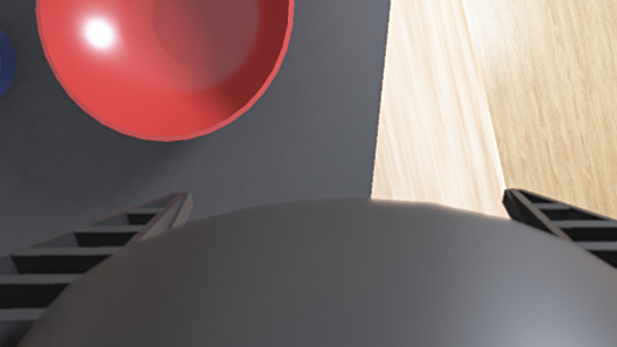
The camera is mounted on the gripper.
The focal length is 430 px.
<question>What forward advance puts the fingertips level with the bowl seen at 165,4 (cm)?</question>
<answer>25.1 cm</answer>
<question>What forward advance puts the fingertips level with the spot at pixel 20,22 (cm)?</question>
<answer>26.1 cm</answer>
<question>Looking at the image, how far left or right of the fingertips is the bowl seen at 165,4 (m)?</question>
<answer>0.138 m to the left</answer>
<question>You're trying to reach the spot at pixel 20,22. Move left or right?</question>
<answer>left</answer>
